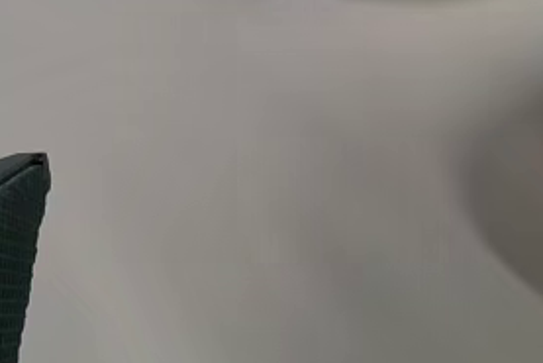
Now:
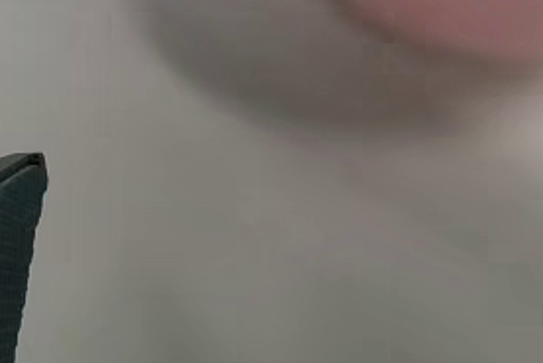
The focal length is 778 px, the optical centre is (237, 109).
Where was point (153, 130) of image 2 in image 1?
[393, 280]
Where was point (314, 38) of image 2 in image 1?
[536, 207]
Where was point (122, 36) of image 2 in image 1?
[365, 195]
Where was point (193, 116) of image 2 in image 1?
[427, 271]
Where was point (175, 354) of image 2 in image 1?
out of view
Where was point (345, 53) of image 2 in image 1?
out of view
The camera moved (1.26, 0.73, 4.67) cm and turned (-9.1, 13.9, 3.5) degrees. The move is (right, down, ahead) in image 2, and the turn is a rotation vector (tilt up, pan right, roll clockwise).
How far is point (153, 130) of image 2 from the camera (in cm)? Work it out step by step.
Same point in image 1: (393, 280)
Lens distortion: small
With the camera's turn undone = (393, 280) rotated by (9.1, -13.9, -3.5) degrees = (207, 148)
Parallax in x = 207 − 153 = 54 px
Pixels from centre = 207 − 237 = -30 px
Depth = (focal length × move right − pixels from centre × move ahead) ÷ parallax = (778 × 1.26 − (-30) × 4.67) ÷ 54 = (980.28 − (-140.1)) ÷ 54 = 1120.38 ÷ 54 = 20.7 cm
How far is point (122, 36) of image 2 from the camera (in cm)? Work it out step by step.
Same point in image 1: (365, 195)
Lens distortion: small
With the camera's turn undone = (365, 195) rotated by (9.1, -13.9, -3.5) degrees = (176, 68)
Parallax in x = 176 − 122 = 54 px
Pixels from centre = 176 − 237 = -61 px
Depth = (focal length × move right − pixels from centre × move ahead) ÷ parallax = (778 × 1.26 − (-61) × 4.67) ÷ 54 = (980.28 − (-284.87)) ÷ 54 = 1265.15 ÷ 54 = 23.4 cm
